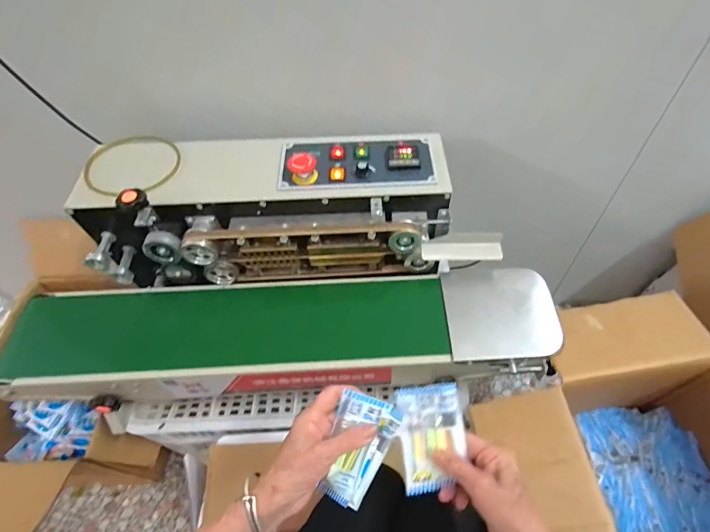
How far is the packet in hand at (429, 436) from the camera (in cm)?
38.4
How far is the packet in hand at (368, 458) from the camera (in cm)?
37.8
